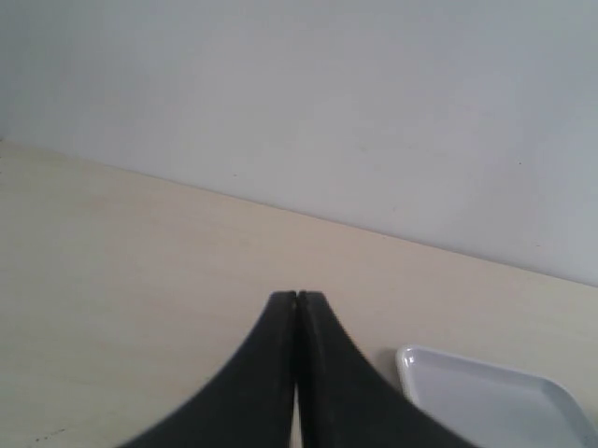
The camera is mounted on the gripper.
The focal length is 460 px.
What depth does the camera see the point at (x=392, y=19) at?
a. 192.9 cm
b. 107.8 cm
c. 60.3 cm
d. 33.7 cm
c. 60.3 cm
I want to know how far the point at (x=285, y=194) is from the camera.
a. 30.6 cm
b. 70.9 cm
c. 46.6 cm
b. 70.9 cm
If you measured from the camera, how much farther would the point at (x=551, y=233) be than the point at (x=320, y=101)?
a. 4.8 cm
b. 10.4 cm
b. 10.4 cm
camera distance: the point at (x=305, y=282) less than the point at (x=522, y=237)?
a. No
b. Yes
b. Yes
